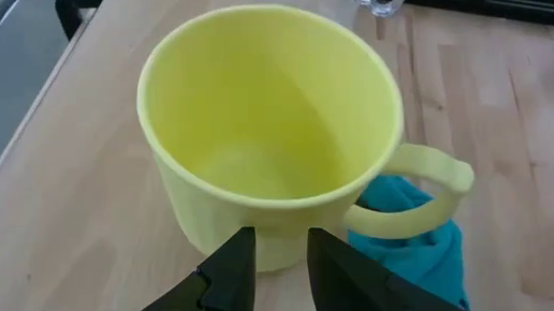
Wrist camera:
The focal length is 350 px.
How far must you still advance to be level with the yellow mug?
roughly 6.7 centimeters
How far must I translate sideways so my jaws align with the teal cloth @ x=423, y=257?
right: 12.0 centimeters
The handle @ x=418, y=161 is the target. How far do I shift sideways and vertically to align?
right: 4.9 centimeters, up: 2.0 centimeters
Gripper vs the teal cloth in the camera picture: move up or move down to point straight at it?
down
